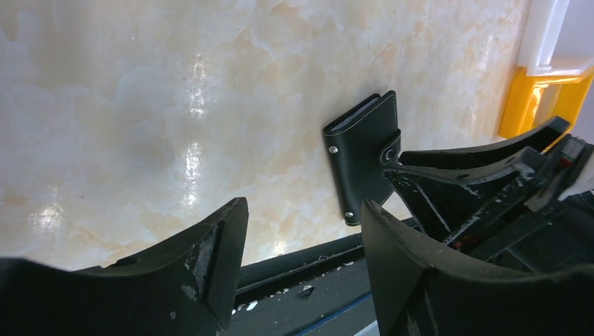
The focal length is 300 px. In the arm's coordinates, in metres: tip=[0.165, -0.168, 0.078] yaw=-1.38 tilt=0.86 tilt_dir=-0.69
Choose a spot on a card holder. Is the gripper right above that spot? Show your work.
Card holder: at (361, 136)
Where the gripper would land: (234, 170)
Error right in the picture ~ 0.109 m
Error up in the picture ~ 0.006 m
Picture right, in the arm's axes = (cos(yaw), sin(yaw)) = (cos(-1.38), sin(-1.38)) = (0.190, -0.982)
Picture up, in the arm's axes = (-sin(yaw), cos(yaw)) = (0.982, 0.190)
Move = error right * picture right + error up * picture up = 0.109 * (0.190, -0.982) + 0.006 * (0.982, 0.190) = (0.027, -0.106) m
Goal = tip + move = (0.165, -0.168) + (0.027, -0.106) = (0.192, -0.274) m
Length of the move = sqrt(0.027**2 + (-0.106)**2) = 0.109 m
Lined up (within 0.02 m)? 0.109 >= 0.02, so no
